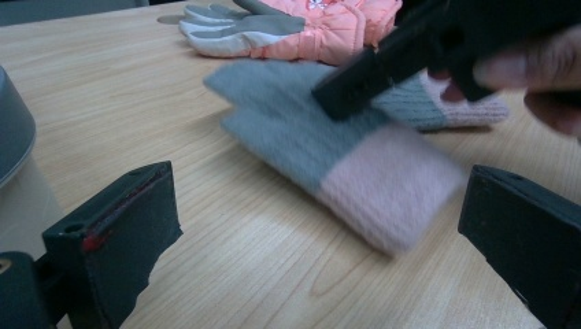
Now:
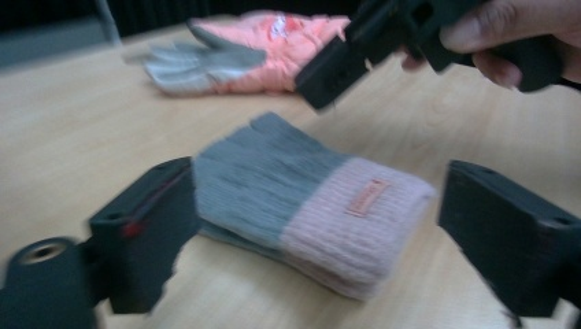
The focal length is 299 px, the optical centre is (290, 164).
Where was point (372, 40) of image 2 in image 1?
moved
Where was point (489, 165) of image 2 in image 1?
[532, 154]
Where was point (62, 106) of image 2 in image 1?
[95, 54]
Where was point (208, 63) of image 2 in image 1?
[244, 25]
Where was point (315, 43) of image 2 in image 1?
[357, 15]
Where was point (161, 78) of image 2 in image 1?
[195, 36]
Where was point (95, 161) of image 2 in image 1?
[125, 106]
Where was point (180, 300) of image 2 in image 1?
[205, 244]
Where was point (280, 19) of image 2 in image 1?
out of view
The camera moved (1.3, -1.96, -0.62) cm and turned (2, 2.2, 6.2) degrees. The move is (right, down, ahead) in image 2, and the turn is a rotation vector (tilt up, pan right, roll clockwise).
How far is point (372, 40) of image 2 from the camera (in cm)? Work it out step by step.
In image 1: it moved, so can't triangulate
Depth ≈ 14.6 cm
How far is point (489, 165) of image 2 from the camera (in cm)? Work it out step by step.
In image 1: (532, 154)
Lens distortion: small
With the camera's turn undone = (532, 154) rotated by (-2, -2.2, -6.2) degrees = (511, 140)
Disparity in y = 140 - 165 = -25 px
Pixels from centre = 140 - 164 = -24 px
Depth = (focal length * move down - pixels from centre * move ahead) / disparity = (299 * (-1.96) - (-24) * (-0.62)) / (-25) = (-586.04 - 14.88) / (-25) = -600.92 / (-25) = 24.0 cm
